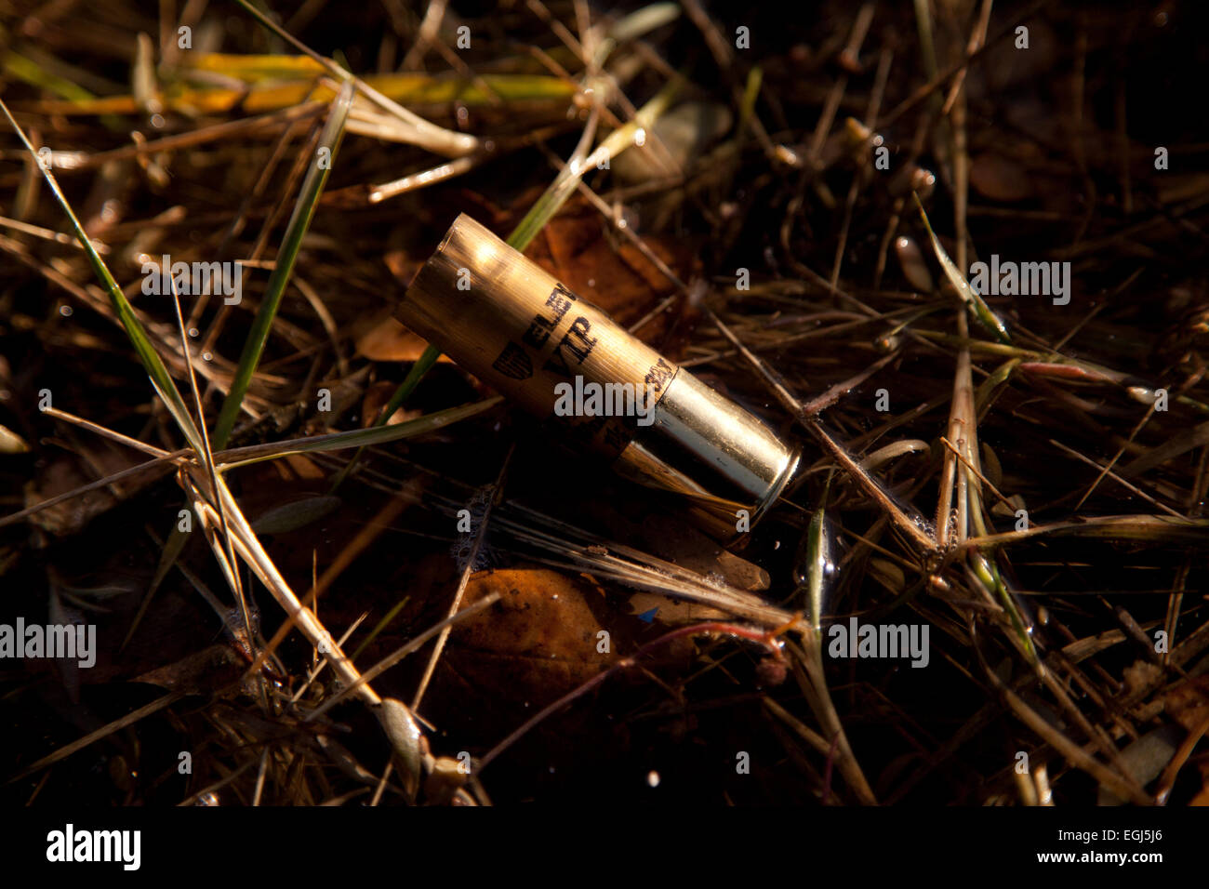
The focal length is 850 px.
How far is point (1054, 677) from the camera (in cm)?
13.0
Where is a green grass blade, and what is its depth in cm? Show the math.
Pixel: (285, 266)
Edges: (216, 447), (350, 81)
Size in the image = √((350 - 216)² + (447 - 81)²) = 390 px
Physical size ≈ 6.6 cm
Distance from the camera = focal length × physical size / size in the image = 850 × 6.6 / 390 = 14.4 cm
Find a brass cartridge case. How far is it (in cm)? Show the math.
Pixel: (595, 378)
Edges: (424, 265), (773, 501)
Size in the image = √((773 - 424)² + (501 - 265)²) = 421 px
Physical size ≈ 6.7 cm
Distance from the camera = focal length × physical size / size in the image = 850 × 6.7 / 421 = 13.5 cm
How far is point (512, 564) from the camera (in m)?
0.136
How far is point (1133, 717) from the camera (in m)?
0.129
